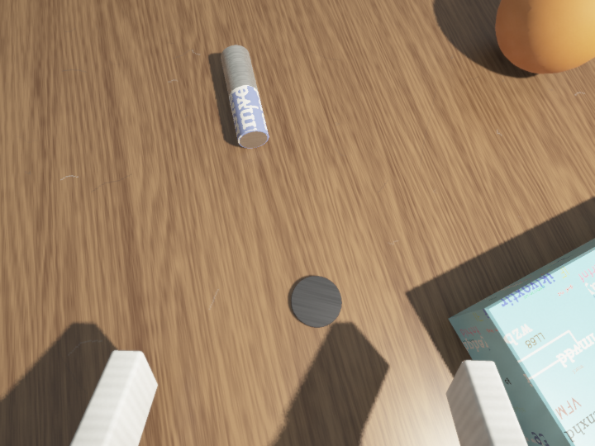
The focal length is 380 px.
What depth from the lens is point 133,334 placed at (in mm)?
144

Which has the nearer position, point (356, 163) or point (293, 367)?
point (293, 367)

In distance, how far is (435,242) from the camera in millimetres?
171

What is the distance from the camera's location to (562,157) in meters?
0.197

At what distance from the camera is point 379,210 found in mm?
174

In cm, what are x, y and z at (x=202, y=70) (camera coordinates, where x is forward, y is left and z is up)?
(19.3, 4.9, 7.8)

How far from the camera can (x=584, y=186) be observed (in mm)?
192

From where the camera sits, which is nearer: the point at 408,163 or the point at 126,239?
the point at 126,239

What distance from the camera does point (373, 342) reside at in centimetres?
15.2

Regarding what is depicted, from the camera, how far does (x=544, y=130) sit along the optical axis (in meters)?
0.203

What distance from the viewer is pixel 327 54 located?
20.6cm

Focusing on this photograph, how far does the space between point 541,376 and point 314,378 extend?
3.05 inches

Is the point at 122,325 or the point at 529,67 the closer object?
the point at 122,325

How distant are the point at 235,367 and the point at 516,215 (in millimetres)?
145

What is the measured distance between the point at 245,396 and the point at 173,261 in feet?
0.197

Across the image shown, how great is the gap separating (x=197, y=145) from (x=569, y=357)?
16.8 centimetres

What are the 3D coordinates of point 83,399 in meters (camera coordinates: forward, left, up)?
(0.134, 0.076, -0.063)

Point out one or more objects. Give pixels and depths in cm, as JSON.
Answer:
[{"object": "coin", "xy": [316, 301], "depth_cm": 15.4}, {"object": "ball", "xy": [546, 34], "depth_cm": 17.9}, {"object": "battery", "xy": [244, 97], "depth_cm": 17.2}]
